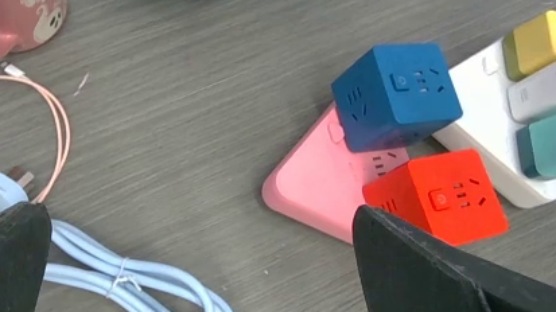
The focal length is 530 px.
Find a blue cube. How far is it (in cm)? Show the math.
Position in the image: (395, 97)
Endpoints: (338, 110), (450, 79)
Span in the image = sqrt((450 - 338)^2 + (110 - 79)^2) = 116 px
Physical span ≈ 7.9 cm
Distance from the camera = focal length * physical span / span in the image = 530 * 7.9 / 116 = 36.1 cm
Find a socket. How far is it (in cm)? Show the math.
Position in the image: (485, 128)
Endpoints: (457, 64), (518, 206)
Span in the image = sqrt((518 - 457)^2 + (206 - 64)^2) = 155 px
Physical span ≈ 12.4 cm
Distance from the camera = focal length * physical span / span in the image = 530 * 12.4 / 155 = 42.4 cm
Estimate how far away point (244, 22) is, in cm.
46.9
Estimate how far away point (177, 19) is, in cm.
46.5
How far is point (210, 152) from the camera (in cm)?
43.0
